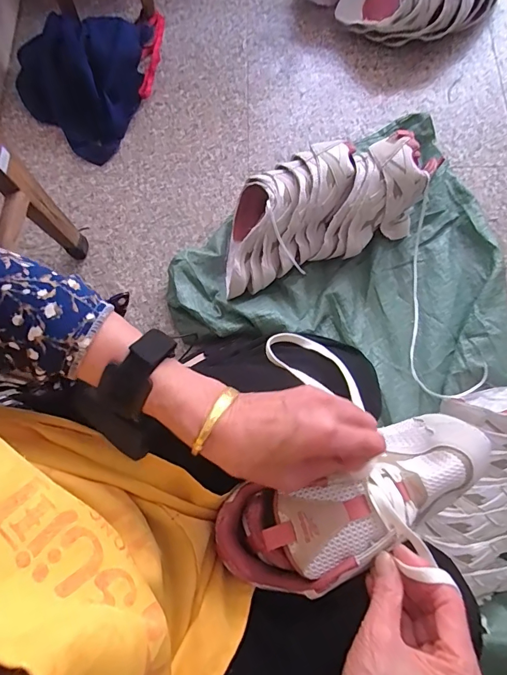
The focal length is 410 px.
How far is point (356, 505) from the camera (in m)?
0.33
